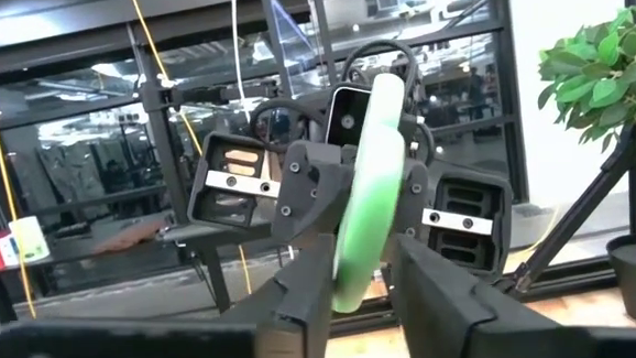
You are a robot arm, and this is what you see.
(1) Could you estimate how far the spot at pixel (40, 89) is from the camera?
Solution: around 314.1 centimeters
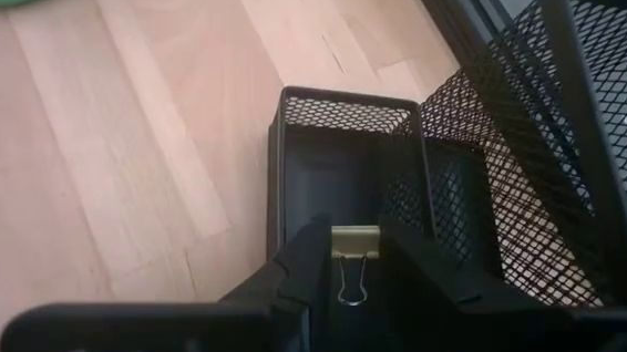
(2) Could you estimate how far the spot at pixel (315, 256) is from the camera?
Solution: around 8.3 centimeters
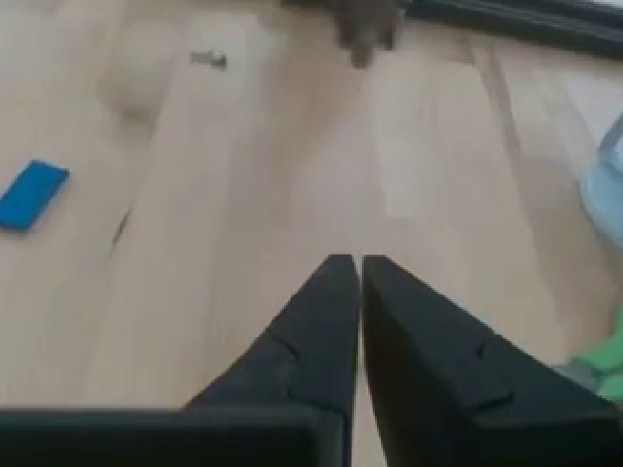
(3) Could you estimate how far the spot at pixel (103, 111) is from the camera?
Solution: around 37.0 centimeters
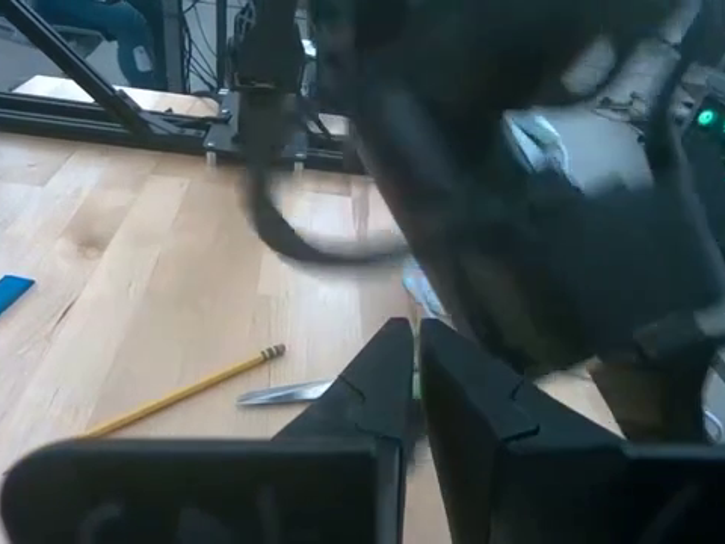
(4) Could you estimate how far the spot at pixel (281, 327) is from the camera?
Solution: around 41.0 centimeters
